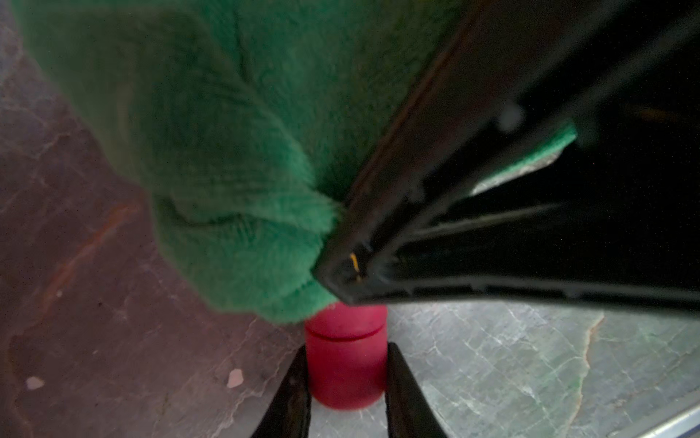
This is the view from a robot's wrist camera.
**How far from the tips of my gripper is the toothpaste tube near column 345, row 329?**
28 millimetres

